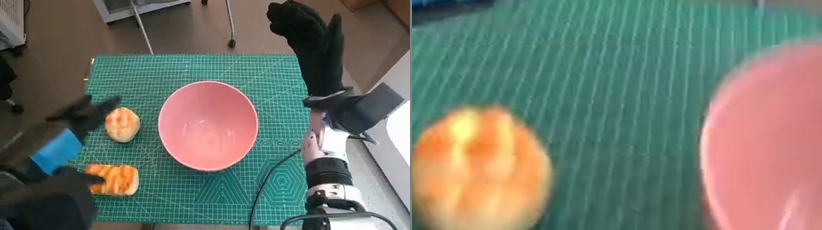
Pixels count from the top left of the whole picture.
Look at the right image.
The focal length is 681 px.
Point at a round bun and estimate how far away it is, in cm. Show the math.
Position in the image: (478, 182)
Endpoints: (423, 132), (532, 228)
Apparent span = √((532 - 423)² + (228 - 132)²) = 145 px
Physical span ≈ 7.4 cm
Depth = focal length · physical span / apparent span = 681 · 7.4 / 145 = 34.8 cm
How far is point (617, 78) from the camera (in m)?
0.45
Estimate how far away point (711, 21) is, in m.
0.49
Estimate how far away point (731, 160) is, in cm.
31.0
